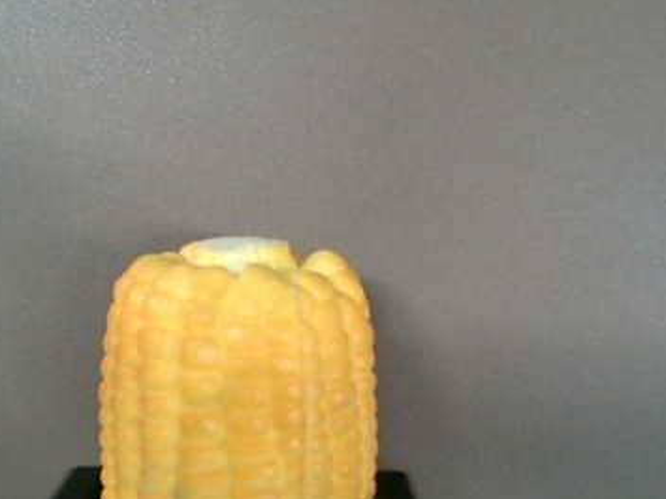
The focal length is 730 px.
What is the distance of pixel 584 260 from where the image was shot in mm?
162

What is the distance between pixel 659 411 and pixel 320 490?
0.086 meters

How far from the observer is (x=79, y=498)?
0.139 meters

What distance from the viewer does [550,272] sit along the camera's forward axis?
0.533 feet

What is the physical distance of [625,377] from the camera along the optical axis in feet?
0.537

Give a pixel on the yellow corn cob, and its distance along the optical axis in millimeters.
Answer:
(236, 447), 117 millimeters

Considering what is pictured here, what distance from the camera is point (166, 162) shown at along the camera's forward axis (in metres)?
0.160

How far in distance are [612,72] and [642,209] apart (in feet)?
0.100

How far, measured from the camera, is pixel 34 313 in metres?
0.161

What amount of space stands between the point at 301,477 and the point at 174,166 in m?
0.075

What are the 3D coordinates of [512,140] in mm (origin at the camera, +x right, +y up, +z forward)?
(39, 24, 161)

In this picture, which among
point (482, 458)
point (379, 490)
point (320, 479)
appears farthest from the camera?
point (482, 458)

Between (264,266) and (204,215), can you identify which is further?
(204,215)

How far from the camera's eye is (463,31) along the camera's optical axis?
0.159 m

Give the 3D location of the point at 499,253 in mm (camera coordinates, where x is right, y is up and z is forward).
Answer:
(36, -1, 162)

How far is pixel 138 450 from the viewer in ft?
0.395
